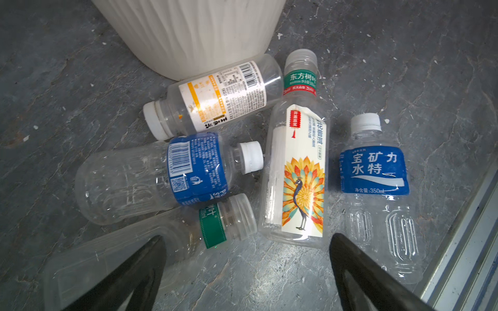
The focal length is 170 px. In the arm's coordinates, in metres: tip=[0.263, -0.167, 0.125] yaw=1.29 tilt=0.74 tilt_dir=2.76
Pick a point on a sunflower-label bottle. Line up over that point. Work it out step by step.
Sunflower-label bottle: pixel (294, 177)
Spot straight below the gripper: (240, 228)
Offset right in the image ≈ 0.049 m
Offset up in the image ≈ 0.041 m
Image right, in the arm's axes = (cos(yaw), sin(yaw)) = (cos(1.29), sin(1.29)) = (0.277, 0.961)
Image up, in the arm's axes = (-sin(yaw), cos(yaw)) = (-0.961, 0.277)
Move = offset right · image right + offset up · image up = 0.049 · (0.277, 0.961) + 0.041 · (-0.961, 0.277) = (-0.026, 0.058) m
Goal = tip + move = (0.263, -0.167) + (-0.026, 0.058) = (0.237, -0.109) m
Length of the move = √((-0.026)² + 0.058²) = 0.064 m
Already lined up (within 0.02 m)? 0.064 ≥ 0.02, so no
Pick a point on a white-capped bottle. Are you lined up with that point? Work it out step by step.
White-capped bottle: pixel (223, 95)
Spot straight below the gripper: (240, 228)
Offset right in the image ≈ -0.017 m
Offset up in the image ≈ 0.119 m
Image right, in the arm's axes = (cos(yaw), sin(yaw)) = (cos(1.29), sin(1.29)) = (0.277, 0.961)
Image up, in the arm's axes = (-sin(yaw), cos(yaw)) = (-0.961, 0.277)
Move = offset right · image right + offset up · image up = -0.017 · (0.277, 0.961) + 0.119 · (-0.961, 0.277) = (-0.119, 0.017) m
Goal = tip + move = (0.263, -0.167) + (-0.119, 0.017) = (0.144, -0.150) m
Length of the move = √((-0.119)² + 0.017²) = 0.120 m
Lined up (within 0.02 m)? 0.120 ≥ 0.02, so no
